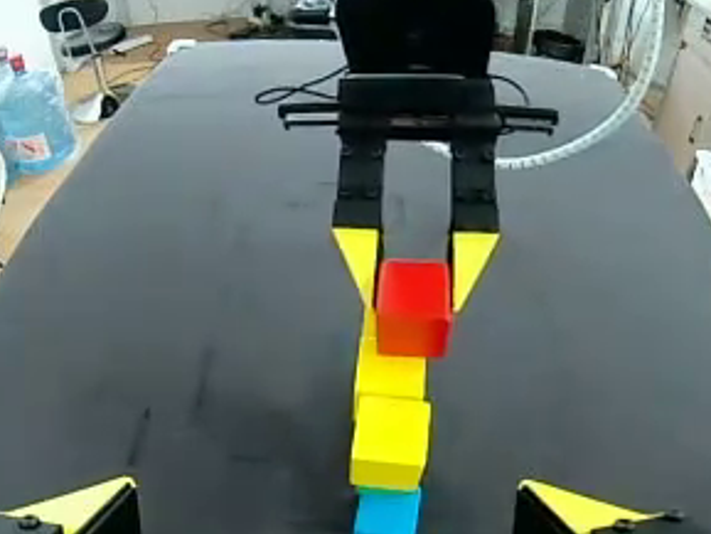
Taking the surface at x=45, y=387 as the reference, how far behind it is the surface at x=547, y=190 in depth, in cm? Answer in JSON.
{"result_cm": 17.3}
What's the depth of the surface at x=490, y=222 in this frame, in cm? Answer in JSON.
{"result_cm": 22.5}
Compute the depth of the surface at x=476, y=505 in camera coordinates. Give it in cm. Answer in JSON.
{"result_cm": 26.7}
